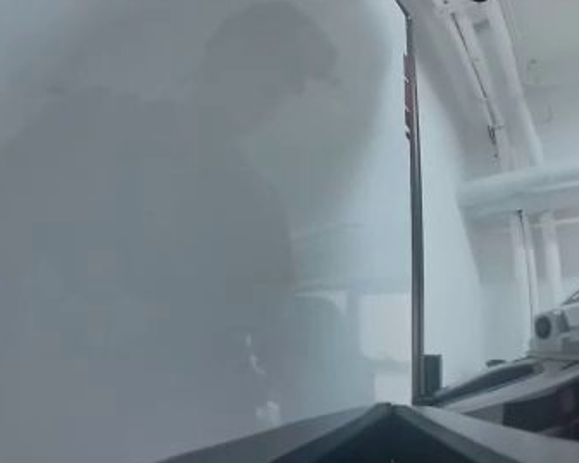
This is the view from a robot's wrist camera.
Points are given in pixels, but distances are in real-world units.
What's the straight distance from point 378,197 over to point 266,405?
It comes to 17.0 centimetres.
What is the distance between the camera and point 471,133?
Point 471,133 sits about 169.2 centimetres away.
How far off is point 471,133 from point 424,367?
They're about 217.3 centimetres apart.
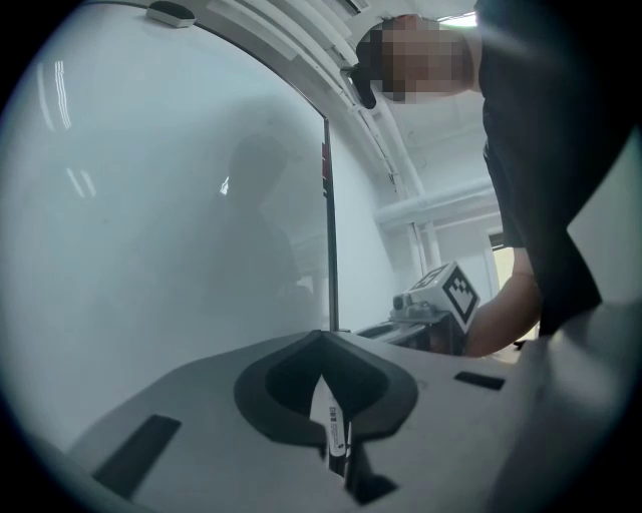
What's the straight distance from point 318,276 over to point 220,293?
It comes to 13.2 centimetres.
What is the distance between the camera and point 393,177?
Point 393,177 sits about 166.4 centimetres away.
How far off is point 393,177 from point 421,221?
They're about 69.3 centimetres apart.
